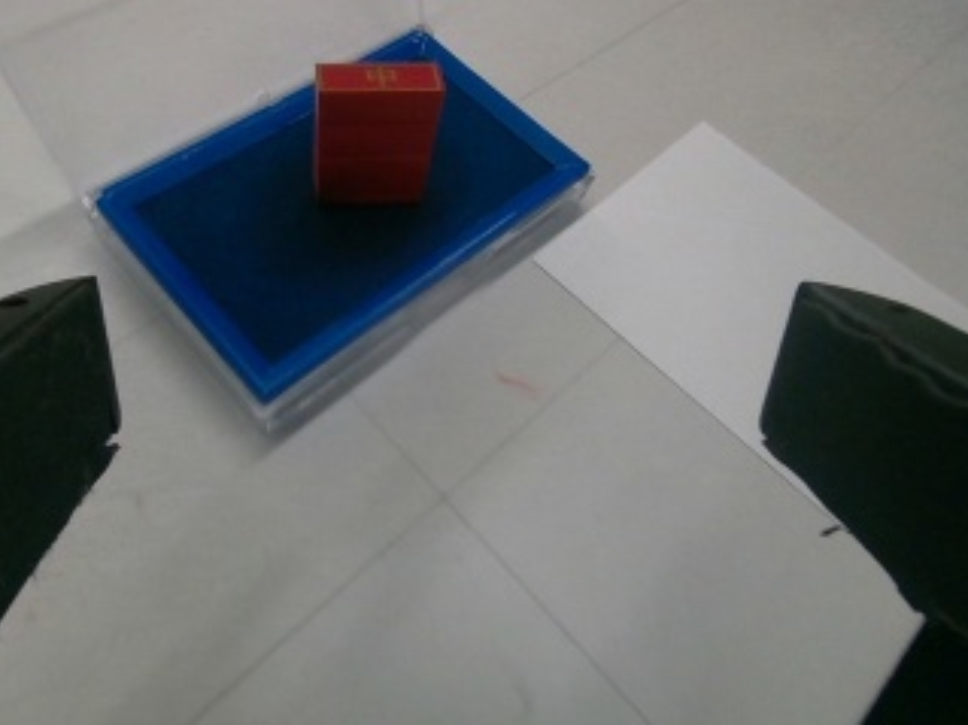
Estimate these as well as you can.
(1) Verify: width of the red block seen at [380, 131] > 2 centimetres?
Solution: yes
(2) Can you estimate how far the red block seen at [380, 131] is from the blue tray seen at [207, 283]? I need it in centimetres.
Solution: approx 6.3 centimetres
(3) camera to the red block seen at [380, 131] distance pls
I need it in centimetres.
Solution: 18.0 centimetres from the camera.
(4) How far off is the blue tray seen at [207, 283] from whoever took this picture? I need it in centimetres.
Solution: The blue tray seen at [207, 283] sits about 18.1 centimetres away.
